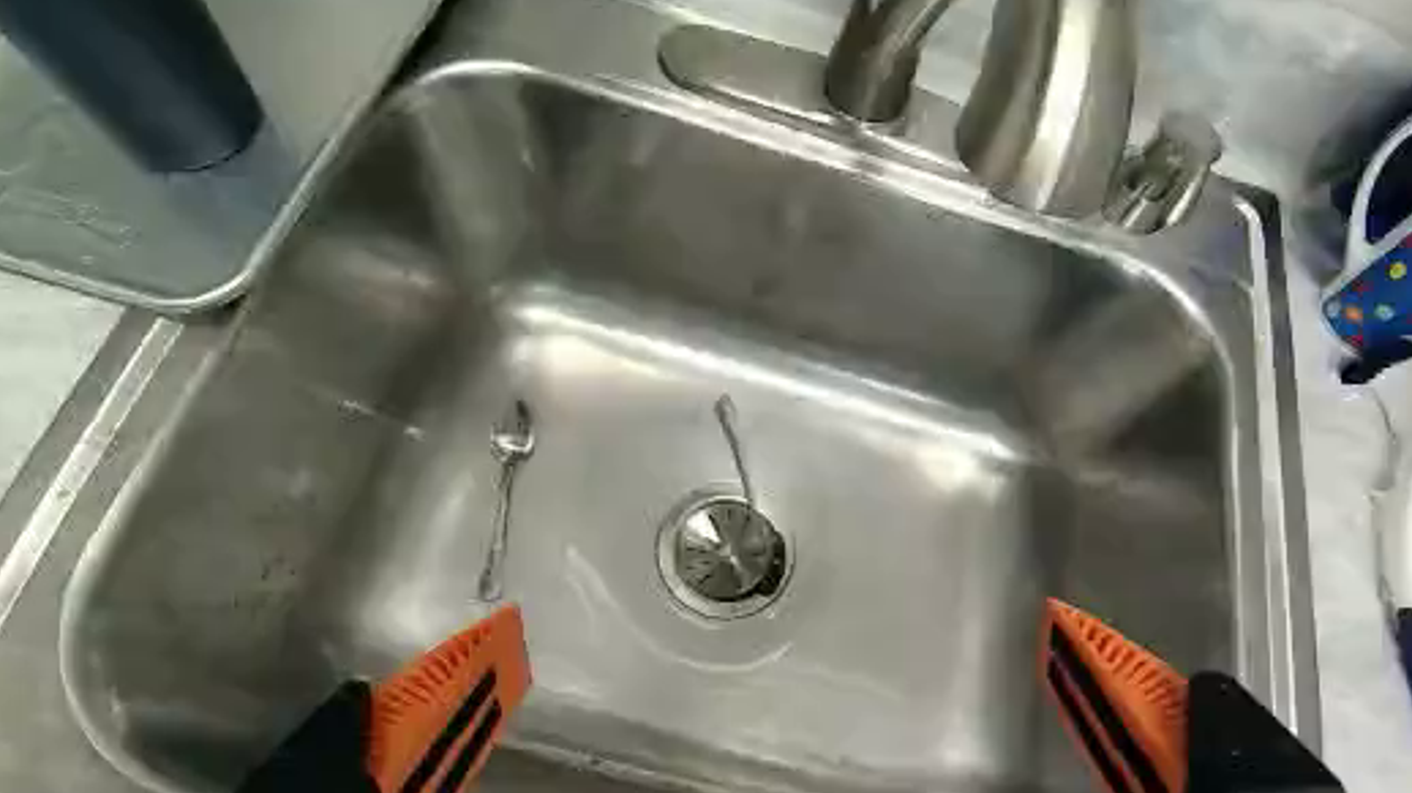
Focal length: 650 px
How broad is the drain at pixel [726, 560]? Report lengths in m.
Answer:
0.11 m
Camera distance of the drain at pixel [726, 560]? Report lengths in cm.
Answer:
54 cm
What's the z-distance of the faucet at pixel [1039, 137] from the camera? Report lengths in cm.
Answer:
19 cm
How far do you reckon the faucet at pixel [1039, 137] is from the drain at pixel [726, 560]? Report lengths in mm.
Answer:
409 mm
